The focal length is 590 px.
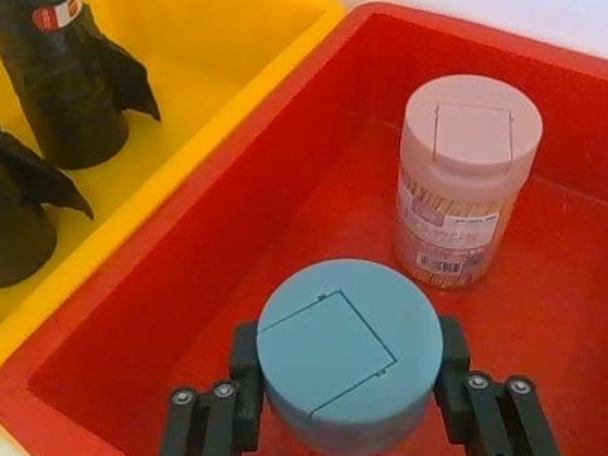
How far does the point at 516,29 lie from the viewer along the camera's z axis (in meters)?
0.28

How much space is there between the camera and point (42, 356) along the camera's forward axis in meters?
0.17

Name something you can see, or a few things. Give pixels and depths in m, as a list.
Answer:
- blue-lidded jar (335, 361): 0.151 m

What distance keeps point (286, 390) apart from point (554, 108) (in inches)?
7.70

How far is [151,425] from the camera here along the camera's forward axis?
0.23m

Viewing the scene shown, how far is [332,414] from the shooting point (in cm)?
14.5

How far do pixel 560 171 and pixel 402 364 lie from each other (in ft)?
0.60

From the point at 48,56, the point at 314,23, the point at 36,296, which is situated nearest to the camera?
the point at 36,296

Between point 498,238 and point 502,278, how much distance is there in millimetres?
32

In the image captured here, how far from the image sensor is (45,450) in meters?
0.15

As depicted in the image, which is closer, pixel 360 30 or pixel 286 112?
pixel 286 112

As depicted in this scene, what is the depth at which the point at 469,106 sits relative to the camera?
0.21m

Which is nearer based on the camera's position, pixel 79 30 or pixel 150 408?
pixel 150 408

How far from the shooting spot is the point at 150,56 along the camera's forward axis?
373mm

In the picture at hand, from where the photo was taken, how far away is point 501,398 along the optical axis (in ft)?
0.47

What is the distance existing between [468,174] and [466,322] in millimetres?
78

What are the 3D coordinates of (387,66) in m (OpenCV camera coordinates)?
(0.043, -0.083, 0.299)

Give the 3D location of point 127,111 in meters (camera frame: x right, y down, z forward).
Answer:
(-0.102, -0.068, 0.341)
